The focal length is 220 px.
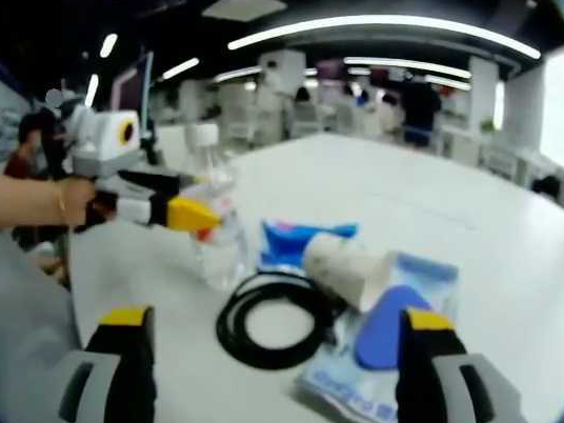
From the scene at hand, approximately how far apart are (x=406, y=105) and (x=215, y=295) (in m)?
2.80

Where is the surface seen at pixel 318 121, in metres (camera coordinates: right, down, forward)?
(0.490, -1.196, 2.788)

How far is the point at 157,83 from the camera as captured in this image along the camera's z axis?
12.662ft

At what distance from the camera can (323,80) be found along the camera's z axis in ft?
10.35

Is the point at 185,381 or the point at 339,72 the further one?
the point at 339,72

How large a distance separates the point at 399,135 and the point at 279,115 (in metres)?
1.77

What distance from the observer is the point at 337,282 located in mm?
198

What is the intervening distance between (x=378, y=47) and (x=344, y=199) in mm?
4919

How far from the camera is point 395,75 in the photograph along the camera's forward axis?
97.27 inches

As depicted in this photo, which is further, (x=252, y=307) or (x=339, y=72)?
(x=339, y=72)

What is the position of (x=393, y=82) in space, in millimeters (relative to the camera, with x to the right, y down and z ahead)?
(1592, -1821, 2508)

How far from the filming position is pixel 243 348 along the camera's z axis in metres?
0.18

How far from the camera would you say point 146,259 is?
0.29 metres

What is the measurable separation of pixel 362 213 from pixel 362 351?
275 mm

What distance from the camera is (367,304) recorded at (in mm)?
194

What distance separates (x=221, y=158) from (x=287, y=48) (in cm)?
486.0

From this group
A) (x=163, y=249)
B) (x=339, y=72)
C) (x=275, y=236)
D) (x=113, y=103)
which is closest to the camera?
(x=275, y=236)

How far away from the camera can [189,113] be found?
4.33 meters

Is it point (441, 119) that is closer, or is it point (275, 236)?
point (275, 236)

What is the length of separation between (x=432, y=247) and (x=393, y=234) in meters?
0.07

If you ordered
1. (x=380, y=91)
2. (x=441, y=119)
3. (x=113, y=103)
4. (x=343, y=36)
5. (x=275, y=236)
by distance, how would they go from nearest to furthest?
(x=275, y=236), (x=113, y=103), (x=441, y=119), (x=380, y=91), (x=343, y=36)

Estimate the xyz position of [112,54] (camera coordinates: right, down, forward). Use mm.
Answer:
(-3167, -3003, 2478)

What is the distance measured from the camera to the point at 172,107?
164.34 inches
